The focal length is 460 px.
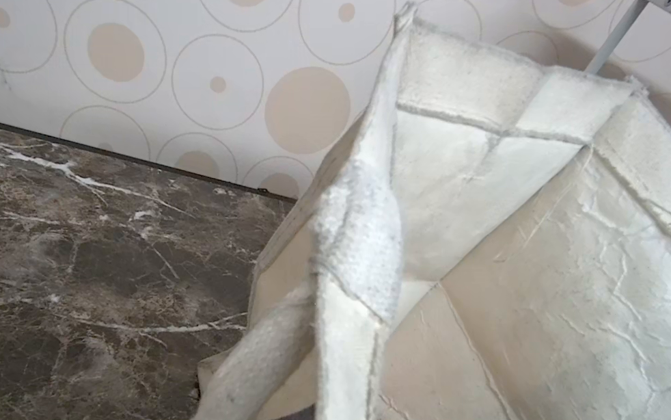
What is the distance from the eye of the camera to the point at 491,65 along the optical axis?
0.637 ft

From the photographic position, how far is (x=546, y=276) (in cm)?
27.5

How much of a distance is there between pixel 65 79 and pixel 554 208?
1.606 feet

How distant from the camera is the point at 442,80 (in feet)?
0.622

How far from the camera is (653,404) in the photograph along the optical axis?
0.236 m

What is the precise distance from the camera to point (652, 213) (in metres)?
0.242

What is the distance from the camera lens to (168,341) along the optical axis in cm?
36.6

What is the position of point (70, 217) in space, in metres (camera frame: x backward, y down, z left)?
(-0.416, 0.008, 0.257)

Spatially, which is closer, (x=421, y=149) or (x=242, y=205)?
(x=421, y=149)

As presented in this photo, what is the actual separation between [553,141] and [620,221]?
0.177 ft

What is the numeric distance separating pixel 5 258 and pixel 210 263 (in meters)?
0.181

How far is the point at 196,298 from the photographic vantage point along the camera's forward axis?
0.412 meters

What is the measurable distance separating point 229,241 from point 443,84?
0.345m

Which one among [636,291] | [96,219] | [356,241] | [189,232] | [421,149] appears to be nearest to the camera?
[356,241]

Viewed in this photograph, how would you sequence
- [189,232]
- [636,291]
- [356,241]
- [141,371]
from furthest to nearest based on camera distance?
[189,232] > [141,371] > [636,291] > [356,241]

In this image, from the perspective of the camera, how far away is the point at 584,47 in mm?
594

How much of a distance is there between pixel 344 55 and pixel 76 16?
0.284 m

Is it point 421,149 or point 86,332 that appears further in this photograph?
point 86,332

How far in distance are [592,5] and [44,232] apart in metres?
0.613

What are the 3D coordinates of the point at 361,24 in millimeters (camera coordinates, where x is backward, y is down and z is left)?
(-527, -185, -24)

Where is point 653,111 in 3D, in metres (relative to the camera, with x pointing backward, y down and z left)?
(-0.242, -0.042, -0.148)

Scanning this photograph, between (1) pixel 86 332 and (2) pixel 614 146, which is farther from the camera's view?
(1) pixel 86 332

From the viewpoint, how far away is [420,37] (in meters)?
0.174
